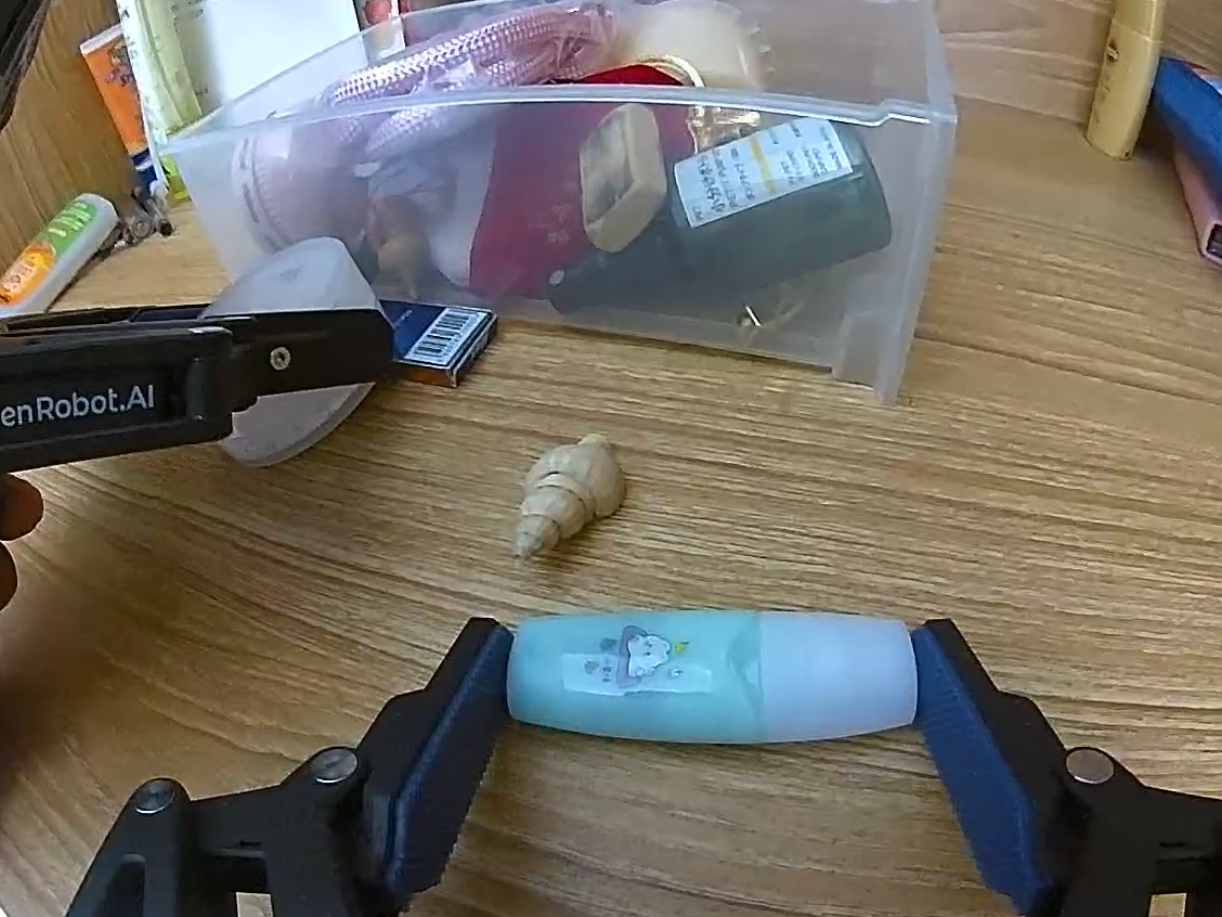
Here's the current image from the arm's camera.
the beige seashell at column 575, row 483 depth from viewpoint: 13.7 cm
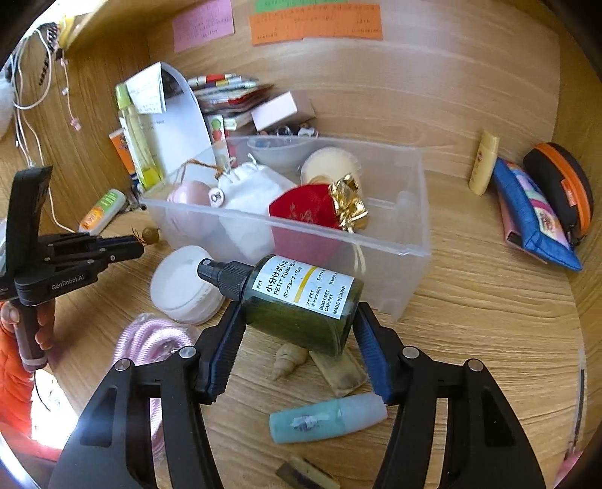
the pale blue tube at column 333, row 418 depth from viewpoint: 10.9 cm
